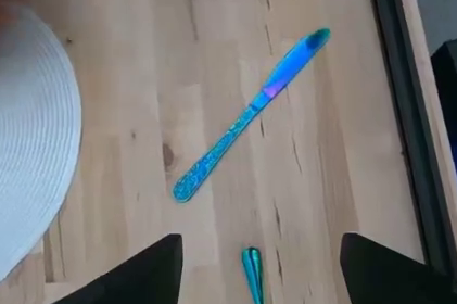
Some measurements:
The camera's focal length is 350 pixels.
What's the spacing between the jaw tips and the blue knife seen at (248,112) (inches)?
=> 9.9 in
